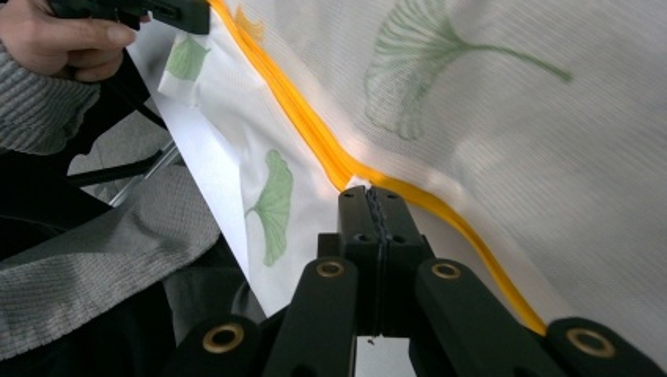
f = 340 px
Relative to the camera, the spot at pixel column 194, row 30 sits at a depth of 10 inches.
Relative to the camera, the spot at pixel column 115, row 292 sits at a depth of 13 inches.
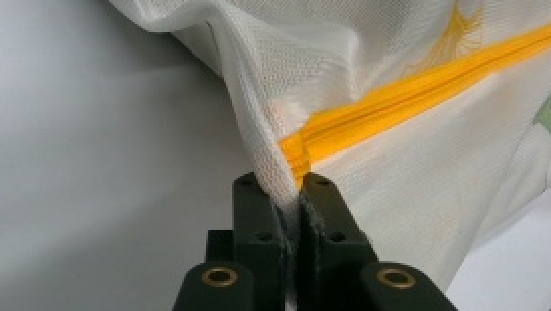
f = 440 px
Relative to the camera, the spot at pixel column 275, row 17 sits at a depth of 6 inches.
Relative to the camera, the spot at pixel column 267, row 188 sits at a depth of 4 inches.
